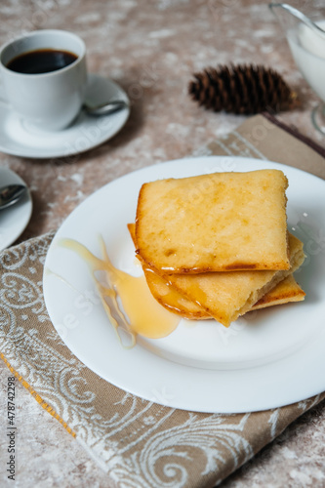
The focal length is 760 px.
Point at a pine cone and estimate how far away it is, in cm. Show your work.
Pixel: (242, 90)
Edges: (188, 85), (296, 94)
Apparent size = √((296 - 188)² + (94 - 85)²) = 108 px
Physical size ≈ 10.7 cm
Distance = focal length · physical size / apparent size = 760 · 10.7 / 108 = 75.3 cm
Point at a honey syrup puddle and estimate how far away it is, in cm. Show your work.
Pixel: (127, 295)
Edges: (69, 239), (163, 337)
Apparent size = √((163 - 69)² + (337 - 239)²) = 136 px
Physical size ≈ 10.1 cm
Distance = focal length · physical size / apparent size = 760 · 10.1 / 136 = 56.4 cm
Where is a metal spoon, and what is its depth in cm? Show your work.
Pixel: (105, 107)
Edges: (85, 110), (128, 103)
Apparent size = √((128 - 85)² + (110 - 103)²) = 44 px
Physical size ≈ 4.3 cm
Distance = focal length · physical size / apparent size = 760 · 4.3 / 44 = 74.3 cm
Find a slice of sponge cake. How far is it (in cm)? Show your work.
Pixel: (223, 288)
Edges: (151, 292), (298, 286)
Apparent size = √((298 - 151)² + (292 - 286)²) = 147 px
Physical size ≈ 10.4 cm
Distance = focal length · physical size / apparent size = 760 · 10.4 / 147 = 53.8 cm
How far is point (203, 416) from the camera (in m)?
0.51
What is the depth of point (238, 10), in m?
0.93
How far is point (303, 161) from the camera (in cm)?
68.0
